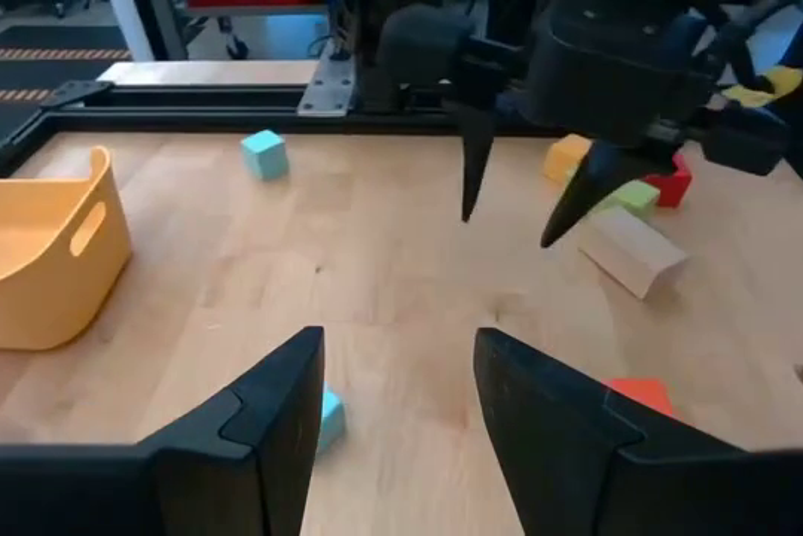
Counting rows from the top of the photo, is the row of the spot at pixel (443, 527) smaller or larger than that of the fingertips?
The row number is larger for the spot at pixel (443, 527).
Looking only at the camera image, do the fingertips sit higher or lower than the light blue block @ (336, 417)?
The fingertips are higher in the camera image.
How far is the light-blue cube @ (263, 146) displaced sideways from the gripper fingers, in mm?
Seen from the wrist camera, the light-blue cube @ (263, 146) is offset from the fingertips by 92mm to the left.
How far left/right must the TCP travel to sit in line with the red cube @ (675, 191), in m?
Centering the tool tip on the red cube @ (675, 191) calls for a sideways translation of 0.239m to the right.
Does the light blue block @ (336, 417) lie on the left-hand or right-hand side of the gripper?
Relative to the gripper, the light blue block @ (336, 417) is on the left.
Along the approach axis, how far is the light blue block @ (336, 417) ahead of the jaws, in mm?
The approach-axis offset between the TCP and the light blue block @ (336, 417) is 116mm.
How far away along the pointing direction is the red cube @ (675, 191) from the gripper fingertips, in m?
The axial distance from the jaws to the red cube @ (675, 191) is 0.277m.
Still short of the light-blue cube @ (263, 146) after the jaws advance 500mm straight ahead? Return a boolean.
false
